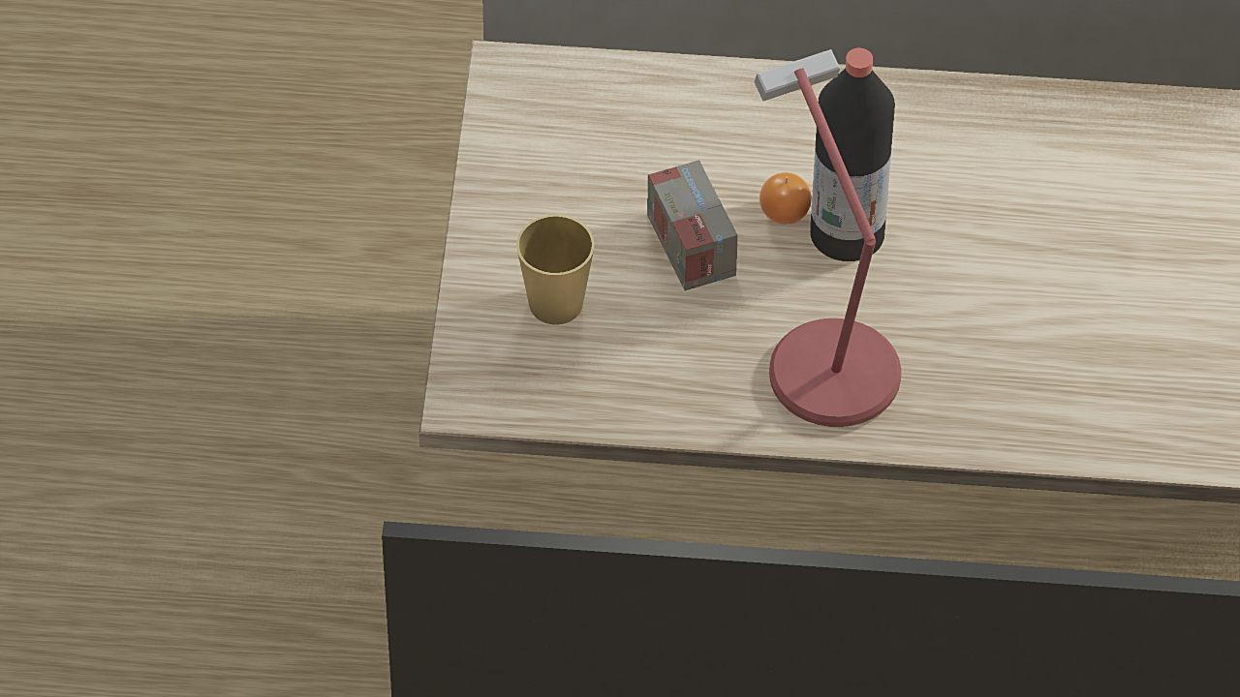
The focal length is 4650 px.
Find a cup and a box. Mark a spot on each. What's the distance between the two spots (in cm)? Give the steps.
Cup: pixel (555, 266), depth ≈ 539.5 cm
Box: pixel (692, 225), depth ≈ 537.4 cm
Gap in the image plane ≈ 16.5 cm
Depth gap = 539.5 − 537.4 = 2.1 cm
Straight-line distance = √(gap in the image plane² + depth gap²) = √(16.5² + 2.1²) = 16.6 cm
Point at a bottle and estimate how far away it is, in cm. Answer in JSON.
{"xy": [862, 156], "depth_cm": 528.9}
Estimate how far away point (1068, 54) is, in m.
5.880
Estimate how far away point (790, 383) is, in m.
5.307
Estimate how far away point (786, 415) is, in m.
5.301
